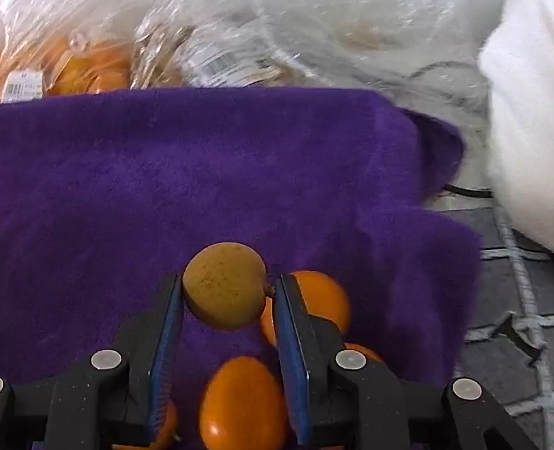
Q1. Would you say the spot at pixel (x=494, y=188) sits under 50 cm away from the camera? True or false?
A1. true

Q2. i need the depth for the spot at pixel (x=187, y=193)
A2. Looks like 21.3 cm.

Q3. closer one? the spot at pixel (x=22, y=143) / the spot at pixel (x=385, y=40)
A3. The spot at pixel (x=22, y=143), it seems.

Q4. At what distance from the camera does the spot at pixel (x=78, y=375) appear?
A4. Its depth is about 6.9 cm.

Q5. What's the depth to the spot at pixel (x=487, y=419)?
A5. The depth is 6.3 cm.

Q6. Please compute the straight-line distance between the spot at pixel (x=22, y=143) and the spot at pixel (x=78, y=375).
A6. roughly 23.0 cm

